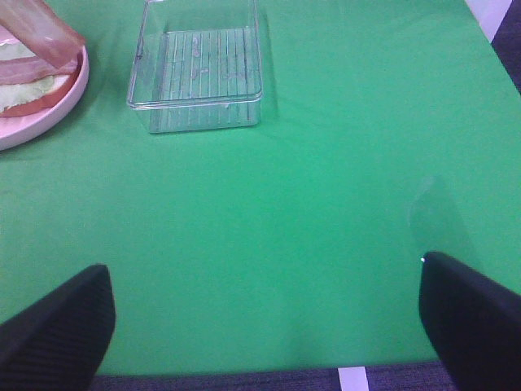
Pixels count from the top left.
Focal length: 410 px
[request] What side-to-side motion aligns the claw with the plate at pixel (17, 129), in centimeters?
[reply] left by 23.3
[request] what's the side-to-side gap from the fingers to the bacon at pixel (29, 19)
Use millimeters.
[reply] left by 210
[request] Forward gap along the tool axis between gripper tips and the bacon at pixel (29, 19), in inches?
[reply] 12.5
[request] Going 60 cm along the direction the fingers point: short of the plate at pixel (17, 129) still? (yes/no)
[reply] No
